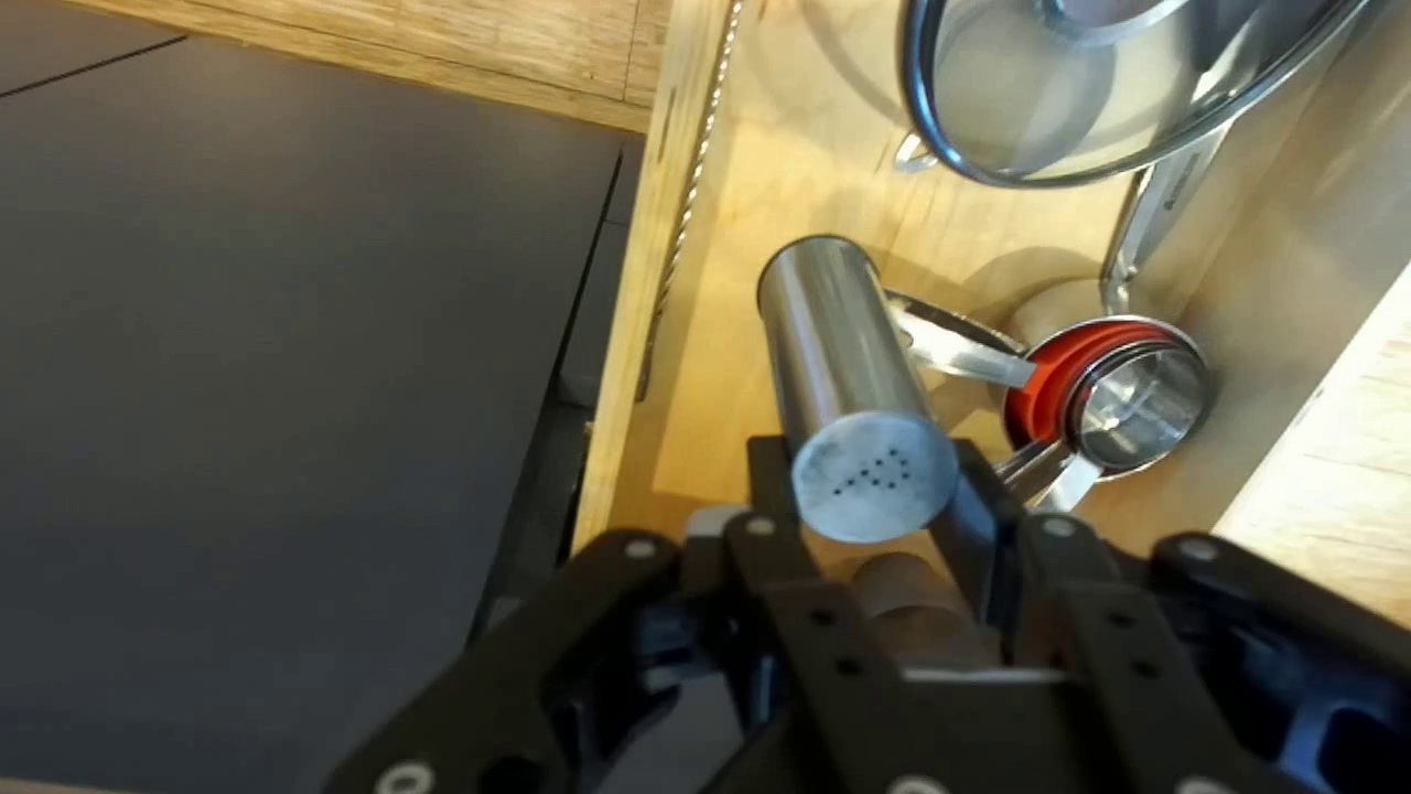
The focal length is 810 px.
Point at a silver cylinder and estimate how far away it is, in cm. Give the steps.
Location: (874, 472)
Endpoints: (778, 404), (915, 373)
Size in the image = sqrt((915 - 778)^2 + (404 - 373)^2) = 140 px
True size ≈ 2.9 cm
Distance = focal length * true size / size in the image = 810 * 2.9 / 140 = 16.8 cm
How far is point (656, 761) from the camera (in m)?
0.260
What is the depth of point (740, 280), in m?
0.362
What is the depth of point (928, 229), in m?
0.350
